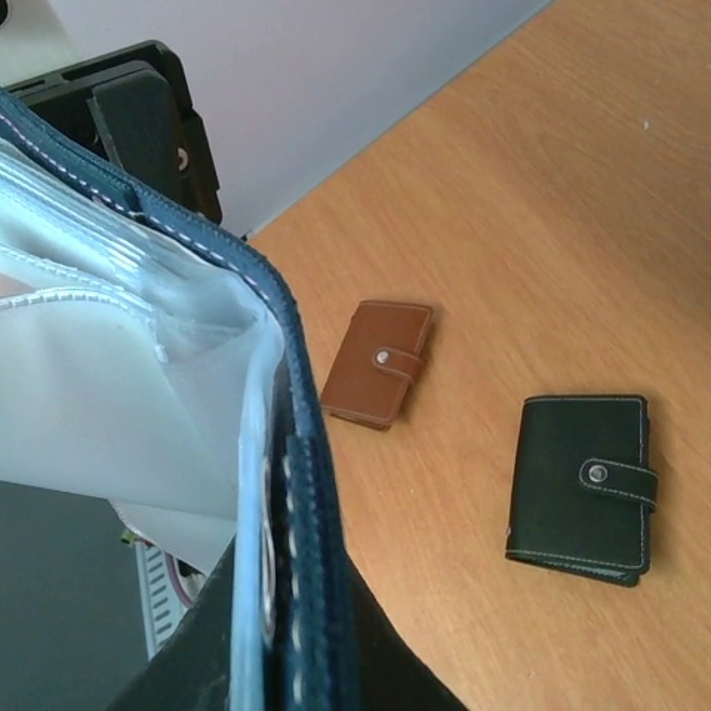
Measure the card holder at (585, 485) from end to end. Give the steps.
Physical span ≈ 10.8 cm
Endpoints: (575, 574), (594, 396)
Apparent span = √((594 - 575)² + (574 - 396)²) = 179 px
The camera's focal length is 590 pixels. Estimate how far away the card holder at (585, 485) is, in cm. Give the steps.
Depth = focal length · physical span / apparent span = 590 · 10.8 / 179 = 35.6 cm
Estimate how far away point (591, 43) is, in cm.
51.5
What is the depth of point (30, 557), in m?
0.640
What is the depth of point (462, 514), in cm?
39.6
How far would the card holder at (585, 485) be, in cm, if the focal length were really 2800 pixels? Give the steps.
Depth = focal length · physical span / apparent span = 2800 · 10.8 / 179 = 168.9 cm
